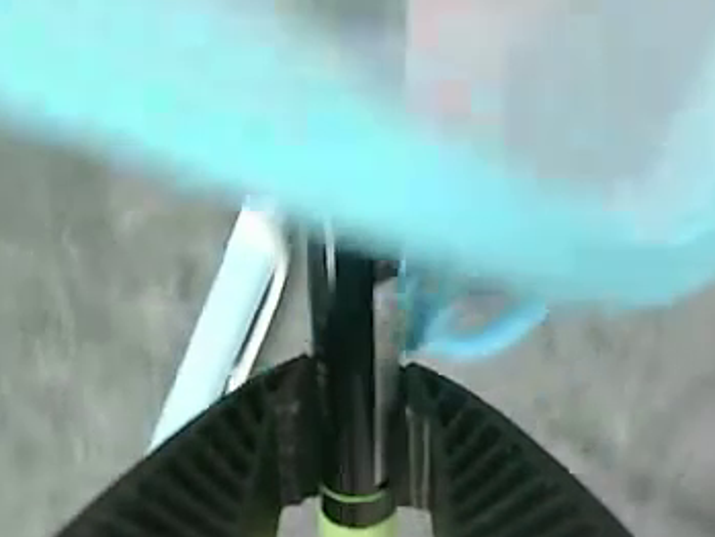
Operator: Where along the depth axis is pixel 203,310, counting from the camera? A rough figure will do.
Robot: 20 centimetres
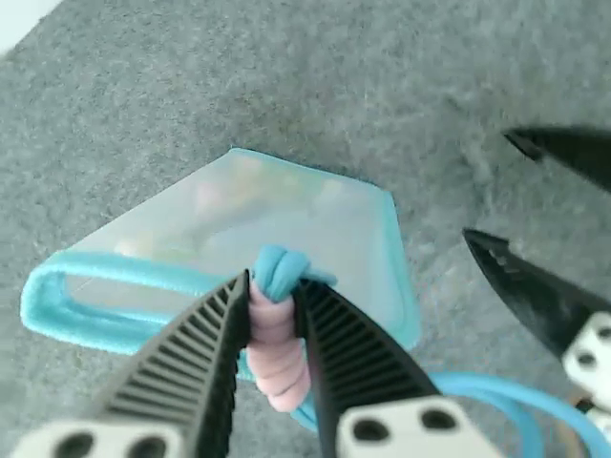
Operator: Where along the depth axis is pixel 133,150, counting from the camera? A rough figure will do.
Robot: 31 centimetres
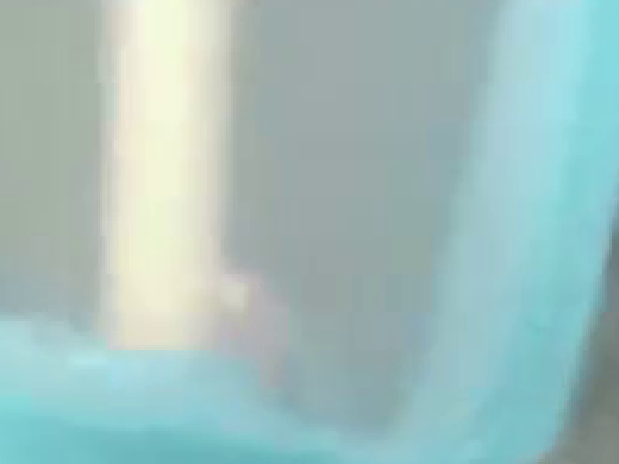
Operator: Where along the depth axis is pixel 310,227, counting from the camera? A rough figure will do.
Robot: 18 centimetres
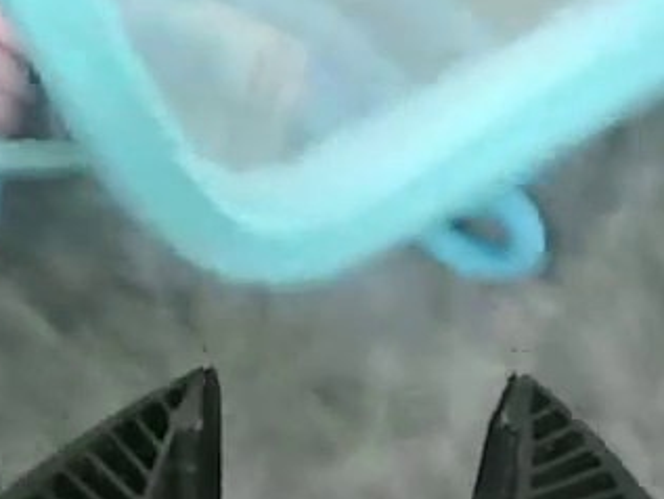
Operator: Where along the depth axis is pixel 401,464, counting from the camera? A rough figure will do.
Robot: 17 centimetres
